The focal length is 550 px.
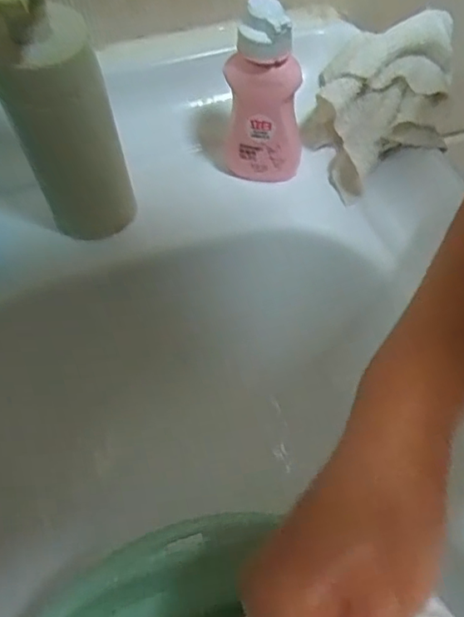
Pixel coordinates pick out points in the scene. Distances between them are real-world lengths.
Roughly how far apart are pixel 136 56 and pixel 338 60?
0.144 m

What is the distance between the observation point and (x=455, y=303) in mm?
251

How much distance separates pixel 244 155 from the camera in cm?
37.5

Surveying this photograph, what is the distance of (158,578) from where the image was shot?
0.278 meters

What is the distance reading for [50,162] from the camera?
0.322m

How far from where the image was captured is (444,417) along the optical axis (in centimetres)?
22.1

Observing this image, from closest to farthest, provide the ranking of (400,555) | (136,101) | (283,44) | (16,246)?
(400,555)
(283,44)
(16,246)
(136,101)

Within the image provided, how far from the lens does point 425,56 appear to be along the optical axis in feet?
1.260

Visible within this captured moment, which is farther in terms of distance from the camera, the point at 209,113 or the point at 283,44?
the point at 209,113

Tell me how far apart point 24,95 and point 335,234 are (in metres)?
0.197

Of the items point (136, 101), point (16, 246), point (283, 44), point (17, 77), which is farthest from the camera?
point (136, 101)

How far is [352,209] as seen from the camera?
37.3cm

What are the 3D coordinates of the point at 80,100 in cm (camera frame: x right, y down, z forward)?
(-7.3, -10.1, 28.8)

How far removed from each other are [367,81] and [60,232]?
0.221 meters

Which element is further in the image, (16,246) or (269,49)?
(16,246)

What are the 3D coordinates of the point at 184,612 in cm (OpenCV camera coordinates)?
(-2.7, 17.2, 30.3)

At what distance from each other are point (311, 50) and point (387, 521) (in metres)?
0.345

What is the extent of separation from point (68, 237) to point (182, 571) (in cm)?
21.5

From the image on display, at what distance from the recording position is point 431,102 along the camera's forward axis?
14.45 inches

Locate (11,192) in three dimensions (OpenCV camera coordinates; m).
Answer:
(-0.142, -0.074, 0.382)

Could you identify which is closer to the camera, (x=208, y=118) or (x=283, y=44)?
(x=283, y=44)

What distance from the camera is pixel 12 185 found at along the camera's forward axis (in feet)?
1.260

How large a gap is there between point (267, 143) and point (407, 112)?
9.3 cm
